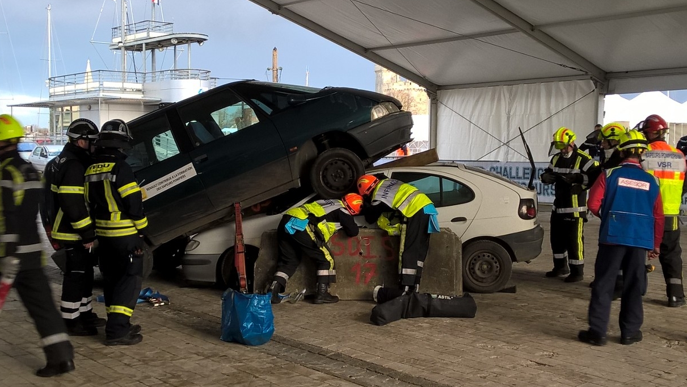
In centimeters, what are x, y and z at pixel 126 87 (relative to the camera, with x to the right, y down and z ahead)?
(-1138, -552, 3631)

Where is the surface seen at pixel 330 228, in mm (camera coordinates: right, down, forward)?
(-138, 371, 7364)

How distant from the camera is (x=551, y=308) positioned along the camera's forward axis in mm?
7365

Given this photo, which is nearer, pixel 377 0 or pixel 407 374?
pixel 407 374

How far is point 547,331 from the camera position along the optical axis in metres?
6.40

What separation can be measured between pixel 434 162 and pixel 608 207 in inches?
127

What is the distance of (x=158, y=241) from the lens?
26.2ft

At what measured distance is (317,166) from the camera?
8.05 m

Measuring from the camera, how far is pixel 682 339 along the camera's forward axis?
6.16 m

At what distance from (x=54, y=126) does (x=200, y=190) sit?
37.3 m

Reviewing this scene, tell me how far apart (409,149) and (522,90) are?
9.14 m

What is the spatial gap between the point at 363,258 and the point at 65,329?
133 inches

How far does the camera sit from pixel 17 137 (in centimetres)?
495

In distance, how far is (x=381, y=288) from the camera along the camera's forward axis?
7.38 metres

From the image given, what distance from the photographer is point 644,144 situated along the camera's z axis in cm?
602

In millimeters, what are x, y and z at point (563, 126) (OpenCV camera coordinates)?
(5518, -1684, 17666)

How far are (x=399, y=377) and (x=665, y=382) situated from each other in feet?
6.18

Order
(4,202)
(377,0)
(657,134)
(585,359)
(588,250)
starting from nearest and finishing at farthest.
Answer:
(4,202) < (585,359) < (657,134) < (588,250) < (377,0)

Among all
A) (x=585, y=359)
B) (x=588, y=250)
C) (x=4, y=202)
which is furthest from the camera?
(x=588, y=250)

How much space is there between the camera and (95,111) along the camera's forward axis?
122ft

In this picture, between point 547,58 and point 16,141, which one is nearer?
point 16,141

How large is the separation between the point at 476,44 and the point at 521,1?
275 cm
